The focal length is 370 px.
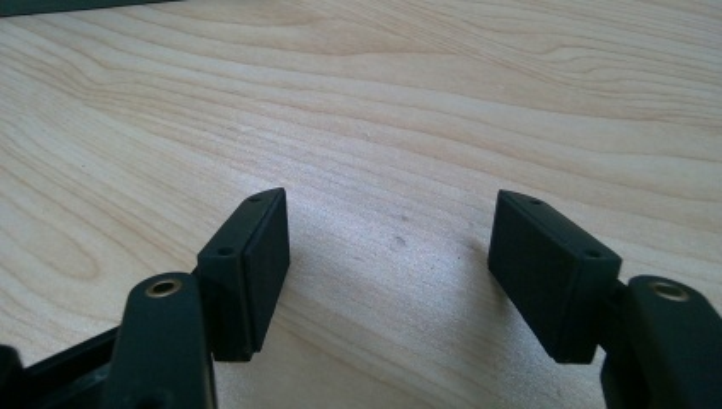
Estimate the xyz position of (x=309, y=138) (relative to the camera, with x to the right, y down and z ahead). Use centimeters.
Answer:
(-1.8, -2.3, 12.9)

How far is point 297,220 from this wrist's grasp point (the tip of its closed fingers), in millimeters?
28

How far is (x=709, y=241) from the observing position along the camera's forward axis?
11.1cm

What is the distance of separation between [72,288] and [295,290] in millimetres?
63

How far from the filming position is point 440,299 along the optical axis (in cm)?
10.2

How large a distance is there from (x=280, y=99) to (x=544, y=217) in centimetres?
10.0

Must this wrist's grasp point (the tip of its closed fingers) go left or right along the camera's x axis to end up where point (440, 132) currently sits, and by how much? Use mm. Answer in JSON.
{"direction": "right", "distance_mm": 19}

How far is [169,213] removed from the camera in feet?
0.376

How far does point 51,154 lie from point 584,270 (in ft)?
0.524

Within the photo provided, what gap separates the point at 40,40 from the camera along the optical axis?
0.154 m

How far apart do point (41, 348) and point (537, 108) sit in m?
0.170

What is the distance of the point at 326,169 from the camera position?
0.123 meters

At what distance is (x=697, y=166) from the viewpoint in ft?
0.407

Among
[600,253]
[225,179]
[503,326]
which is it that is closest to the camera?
[600,253]

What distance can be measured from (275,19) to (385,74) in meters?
0.058

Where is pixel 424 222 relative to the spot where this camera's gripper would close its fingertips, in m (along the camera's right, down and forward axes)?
(0.011, -0.001, 0.001)

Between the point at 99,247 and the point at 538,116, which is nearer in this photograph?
the point at 99,247

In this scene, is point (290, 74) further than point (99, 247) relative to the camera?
Yes

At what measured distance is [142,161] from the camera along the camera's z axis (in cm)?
12.4

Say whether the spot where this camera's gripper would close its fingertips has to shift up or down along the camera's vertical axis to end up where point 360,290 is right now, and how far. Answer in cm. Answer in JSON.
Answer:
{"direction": "down", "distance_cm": 1.7}

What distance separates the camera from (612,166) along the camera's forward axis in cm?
12.4

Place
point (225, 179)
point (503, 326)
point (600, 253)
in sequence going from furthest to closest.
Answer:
point (225, 179) > point (503, 326) > point (600, 253)

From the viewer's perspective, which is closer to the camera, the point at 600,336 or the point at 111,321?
the point at 600,336

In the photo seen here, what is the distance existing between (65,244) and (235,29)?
10.5cm

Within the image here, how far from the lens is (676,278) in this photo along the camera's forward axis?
105 millimetres

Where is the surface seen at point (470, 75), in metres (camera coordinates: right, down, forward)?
(0.043, -0.050, 0.144)

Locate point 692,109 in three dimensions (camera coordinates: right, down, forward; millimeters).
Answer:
(123, -35, 137)
